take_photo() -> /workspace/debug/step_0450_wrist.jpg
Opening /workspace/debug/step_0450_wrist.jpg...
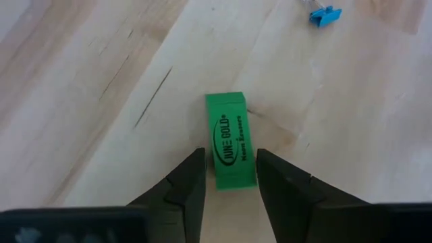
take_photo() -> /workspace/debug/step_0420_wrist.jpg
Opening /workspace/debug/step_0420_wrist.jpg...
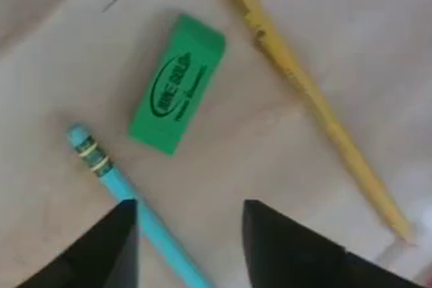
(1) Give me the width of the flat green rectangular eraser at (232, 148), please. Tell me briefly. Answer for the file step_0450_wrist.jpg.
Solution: That'd be about 1.9 centimeters.
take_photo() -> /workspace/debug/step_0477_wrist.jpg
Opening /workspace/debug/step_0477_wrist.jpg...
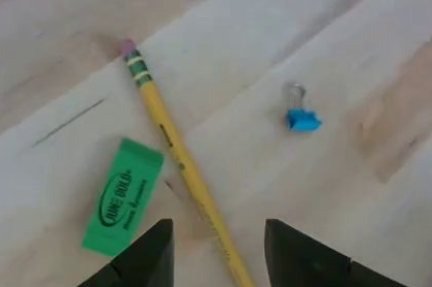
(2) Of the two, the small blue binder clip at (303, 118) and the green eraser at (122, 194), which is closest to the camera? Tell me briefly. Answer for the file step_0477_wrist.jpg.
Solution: The green eraser is in front.
